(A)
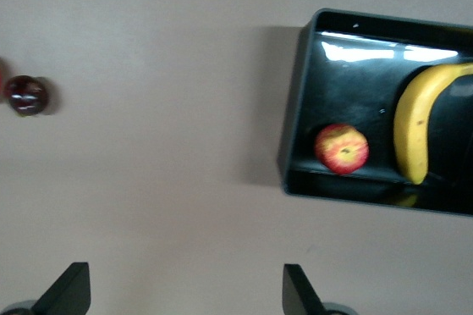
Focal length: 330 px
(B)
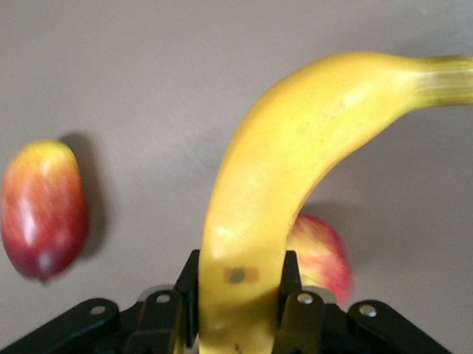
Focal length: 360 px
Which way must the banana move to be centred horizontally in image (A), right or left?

left

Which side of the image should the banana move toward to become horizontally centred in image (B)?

left

